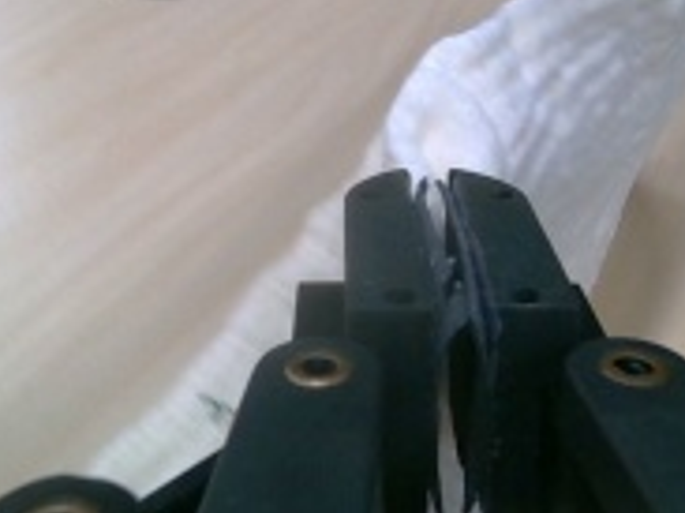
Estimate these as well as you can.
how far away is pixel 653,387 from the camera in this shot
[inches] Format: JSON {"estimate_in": 2.7}
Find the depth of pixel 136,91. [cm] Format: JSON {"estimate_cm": 40.6}
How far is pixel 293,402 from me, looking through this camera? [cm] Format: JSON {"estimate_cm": 6.8}
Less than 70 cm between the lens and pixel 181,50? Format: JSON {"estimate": true}
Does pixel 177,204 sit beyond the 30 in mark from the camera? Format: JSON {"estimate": false}
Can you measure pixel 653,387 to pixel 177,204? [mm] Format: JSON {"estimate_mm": 306}
